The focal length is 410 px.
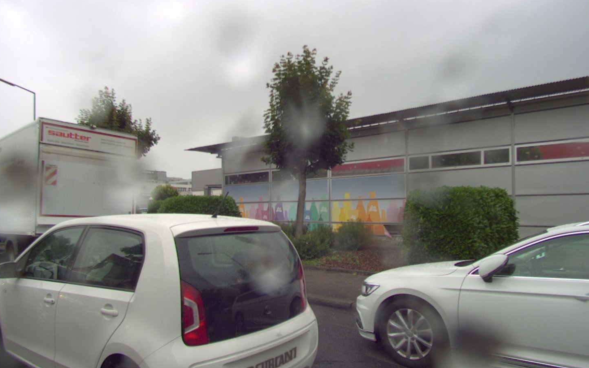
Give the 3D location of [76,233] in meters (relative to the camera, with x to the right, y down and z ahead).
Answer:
(-1.69, 0.37, 3.02)

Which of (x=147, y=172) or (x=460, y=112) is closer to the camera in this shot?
(x=147, y=172)

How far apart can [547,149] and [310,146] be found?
781 cm

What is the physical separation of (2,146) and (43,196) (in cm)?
339

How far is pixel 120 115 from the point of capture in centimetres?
2015

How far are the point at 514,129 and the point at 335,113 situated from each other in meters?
6.45

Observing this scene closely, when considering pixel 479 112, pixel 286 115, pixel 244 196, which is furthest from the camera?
pixel 244 196

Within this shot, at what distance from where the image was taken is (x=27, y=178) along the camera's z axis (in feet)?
30.9

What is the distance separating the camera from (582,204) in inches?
516

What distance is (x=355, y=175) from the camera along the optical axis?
18.2 meters

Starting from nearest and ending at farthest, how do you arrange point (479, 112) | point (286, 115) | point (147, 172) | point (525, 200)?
point (147, 172), point (286, 115), point (525, 200), point (479, 112)

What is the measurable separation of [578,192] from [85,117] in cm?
2142

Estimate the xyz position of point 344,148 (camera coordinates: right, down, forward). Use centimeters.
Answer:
(155, -106, 1299)

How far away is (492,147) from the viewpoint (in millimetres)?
14732

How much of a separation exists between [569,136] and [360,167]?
24.4ft

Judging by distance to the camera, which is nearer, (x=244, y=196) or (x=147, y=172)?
(x=147, y=172)

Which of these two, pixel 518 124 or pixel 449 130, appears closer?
pixel 518 124

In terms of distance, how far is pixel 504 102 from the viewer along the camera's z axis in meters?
14.4

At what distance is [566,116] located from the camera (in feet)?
44.1

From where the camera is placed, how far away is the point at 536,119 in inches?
549

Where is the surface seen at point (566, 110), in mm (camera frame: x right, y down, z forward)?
(8540, -2240, 13487)

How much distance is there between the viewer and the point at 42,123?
9.39 metres

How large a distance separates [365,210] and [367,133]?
3.21 meters
